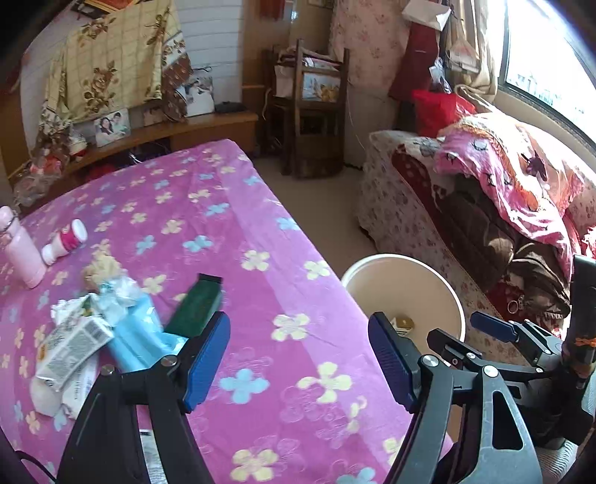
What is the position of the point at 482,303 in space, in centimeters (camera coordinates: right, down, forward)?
(52.5, 13.6, 48.0)

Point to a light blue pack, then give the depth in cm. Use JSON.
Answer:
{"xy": [140, 335], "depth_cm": 17.2}

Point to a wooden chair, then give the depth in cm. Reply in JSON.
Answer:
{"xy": [317, 123], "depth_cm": 134.3}

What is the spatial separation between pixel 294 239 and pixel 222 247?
0.10 metres

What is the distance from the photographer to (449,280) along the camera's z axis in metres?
0.60

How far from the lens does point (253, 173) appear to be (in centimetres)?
49.2

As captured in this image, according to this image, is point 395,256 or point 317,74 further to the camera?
point 317,74

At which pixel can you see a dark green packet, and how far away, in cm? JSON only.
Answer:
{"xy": [196, 307], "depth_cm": 21.9}

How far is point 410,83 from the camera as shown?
0.93m

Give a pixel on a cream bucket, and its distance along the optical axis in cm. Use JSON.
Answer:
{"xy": [397, 286], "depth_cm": 48.9}

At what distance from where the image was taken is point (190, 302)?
0.22 meters

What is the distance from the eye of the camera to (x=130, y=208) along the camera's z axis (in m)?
0.37

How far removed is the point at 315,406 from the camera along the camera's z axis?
0.583 ft

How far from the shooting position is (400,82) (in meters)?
1.03

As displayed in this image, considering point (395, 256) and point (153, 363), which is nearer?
point (153, 363)

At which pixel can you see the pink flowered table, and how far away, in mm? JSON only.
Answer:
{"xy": [224, 209], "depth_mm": 381}

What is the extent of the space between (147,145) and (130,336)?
1468mm

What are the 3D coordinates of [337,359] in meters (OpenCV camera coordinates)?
(0.041, 0.105, 0.214)

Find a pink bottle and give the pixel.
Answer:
(19, 250)

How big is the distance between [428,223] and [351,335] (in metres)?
0.57

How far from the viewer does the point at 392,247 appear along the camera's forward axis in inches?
34.12

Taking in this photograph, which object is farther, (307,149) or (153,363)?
(307,149)

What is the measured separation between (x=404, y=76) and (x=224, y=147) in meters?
1.24
